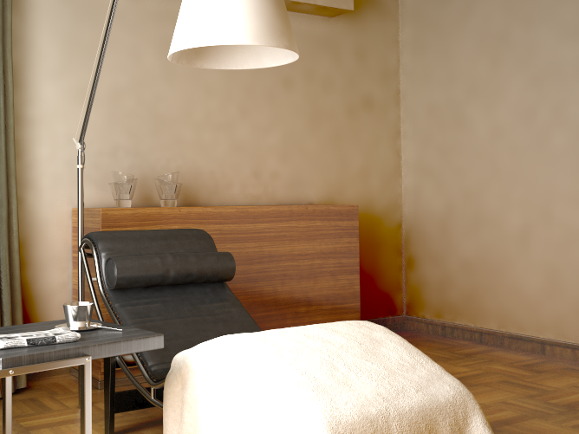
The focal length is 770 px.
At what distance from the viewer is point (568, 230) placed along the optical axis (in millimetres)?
4475

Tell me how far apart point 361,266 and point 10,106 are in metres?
2.63

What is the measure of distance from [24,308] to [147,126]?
123 cm

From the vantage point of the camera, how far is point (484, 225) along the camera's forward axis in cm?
496

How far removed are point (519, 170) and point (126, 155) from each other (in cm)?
237

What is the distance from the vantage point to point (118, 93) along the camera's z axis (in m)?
4.28

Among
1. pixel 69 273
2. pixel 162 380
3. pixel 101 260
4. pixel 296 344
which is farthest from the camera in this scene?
pixel 69 273

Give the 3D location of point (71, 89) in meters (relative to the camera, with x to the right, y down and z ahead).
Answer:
(-1.20, -0.70, 4.12)

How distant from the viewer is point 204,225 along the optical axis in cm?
412

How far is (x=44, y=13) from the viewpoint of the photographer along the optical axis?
4031 mm

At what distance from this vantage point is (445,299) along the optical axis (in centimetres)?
525

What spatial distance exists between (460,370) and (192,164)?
1.91 metres

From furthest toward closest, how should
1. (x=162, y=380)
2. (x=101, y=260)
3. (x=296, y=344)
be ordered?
(x=101, y=260) > (x=162, y=380) > (x=296, y=344)

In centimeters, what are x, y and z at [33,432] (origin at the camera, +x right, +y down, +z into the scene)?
(-103, 87, 308)

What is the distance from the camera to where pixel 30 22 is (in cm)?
399

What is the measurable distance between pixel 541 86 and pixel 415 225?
53.2 inches

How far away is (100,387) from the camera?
3.80 m

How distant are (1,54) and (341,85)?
93.6 inches

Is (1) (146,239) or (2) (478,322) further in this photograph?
(2) (478,322)

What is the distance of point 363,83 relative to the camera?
5340 millimetres

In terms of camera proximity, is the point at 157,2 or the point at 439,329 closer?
the point at 157,2

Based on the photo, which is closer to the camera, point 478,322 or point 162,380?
point 162,380

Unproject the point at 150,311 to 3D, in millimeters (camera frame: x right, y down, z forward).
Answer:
(-557, 377, 3058)
